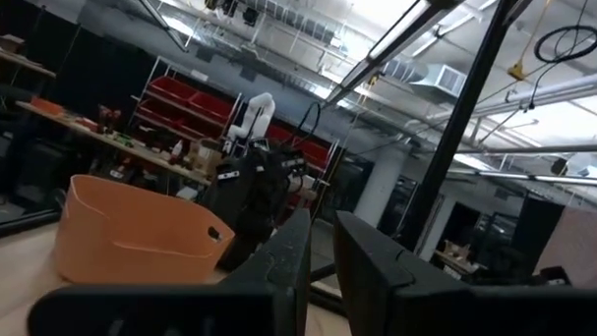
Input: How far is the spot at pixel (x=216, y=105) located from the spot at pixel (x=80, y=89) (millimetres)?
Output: Around 1539 millimetres.
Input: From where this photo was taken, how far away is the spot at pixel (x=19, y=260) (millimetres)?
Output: Looks like 450 millimetres.
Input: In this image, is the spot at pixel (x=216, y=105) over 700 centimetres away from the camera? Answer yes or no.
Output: No.
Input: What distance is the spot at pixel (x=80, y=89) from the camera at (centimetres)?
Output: Looks like 361.7 centimetres.
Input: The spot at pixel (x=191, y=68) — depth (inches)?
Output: Looks like 189.3 inches.
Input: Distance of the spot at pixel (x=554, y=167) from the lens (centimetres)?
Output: Roughly 451.3 centimetres.
